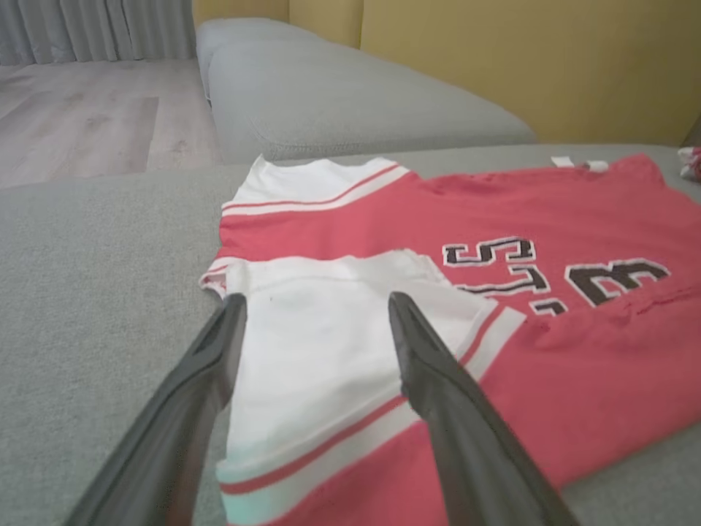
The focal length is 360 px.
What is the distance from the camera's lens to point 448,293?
0.19 metres

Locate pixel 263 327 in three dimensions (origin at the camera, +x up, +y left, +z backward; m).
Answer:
(-0.031, 0.041, -0.166)

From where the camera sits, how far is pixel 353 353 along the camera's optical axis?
15.7cm

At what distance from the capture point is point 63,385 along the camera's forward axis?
0.469ft

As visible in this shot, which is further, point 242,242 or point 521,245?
point 521,245

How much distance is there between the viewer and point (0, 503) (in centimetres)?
10.6

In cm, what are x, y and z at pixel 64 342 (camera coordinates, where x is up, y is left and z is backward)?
(-4.0, 14.2, -16.0)

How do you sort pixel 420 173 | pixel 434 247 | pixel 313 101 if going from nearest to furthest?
pixel 434 247 → pixel 420 173 → pixel 313 101

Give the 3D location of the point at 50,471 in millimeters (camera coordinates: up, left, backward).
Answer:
(-79, 112, -117)

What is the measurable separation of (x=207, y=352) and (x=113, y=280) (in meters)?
0.16

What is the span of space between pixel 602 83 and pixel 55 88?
269.5 centimetres

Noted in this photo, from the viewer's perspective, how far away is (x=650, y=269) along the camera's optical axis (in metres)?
0.25

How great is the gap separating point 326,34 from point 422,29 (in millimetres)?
859

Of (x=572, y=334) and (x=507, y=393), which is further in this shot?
(x=572, y=334)

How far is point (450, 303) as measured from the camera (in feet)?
0.60

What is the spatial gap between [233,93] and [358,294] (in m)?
0.77

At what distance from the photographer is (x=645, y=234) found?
0.917 feet

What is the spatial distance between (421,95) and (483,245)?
22.07 inches

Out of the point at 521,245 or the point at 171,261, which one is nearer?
the point at 171,261

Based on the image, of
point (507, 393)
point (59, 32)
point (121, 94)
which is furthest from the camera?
point (59, 32)

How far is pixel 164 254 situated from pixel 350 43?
5.272ft

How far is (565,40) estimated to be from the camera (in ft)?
2.27

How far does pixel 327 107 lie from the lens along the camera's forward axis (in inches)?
24.31
